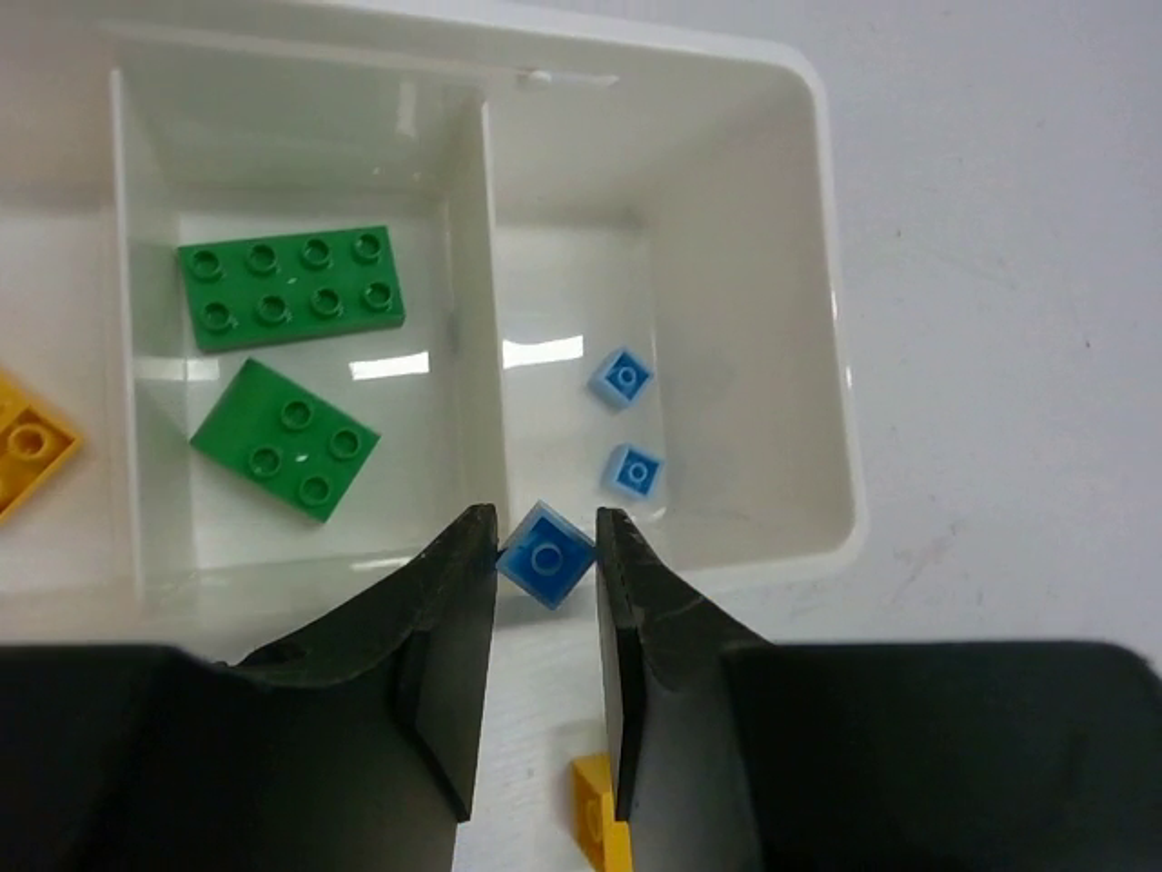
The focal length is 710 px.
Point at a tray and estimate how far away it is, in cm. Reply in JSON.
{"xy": [830, 273], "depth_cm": 18.9}
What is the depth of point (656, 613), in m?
0.089
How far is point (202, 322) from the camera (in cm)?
20.7
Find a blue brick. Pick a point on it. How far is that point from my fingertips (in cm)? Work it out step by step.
Where the fingertips would meet: pixel (556, 523), depth ~ 14.9 cm
Blue brick: pixel (547, 558), depth ~ 14.6 cm
Ahead = object depth - fingertip depth = 14.6 - 14.9 = -0.3 cm
Right of the fingertips ~ -0.2 cm
Down from the fingertips ~ 0.7 cm
Straight-line distance = sqrt(ahead**2 + right**2 + down**2) = sqrt((-0.3)**2 + (-0.2)**2 + 0.7**2) = 0.8 cm
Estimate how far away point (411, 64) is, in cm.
17.3
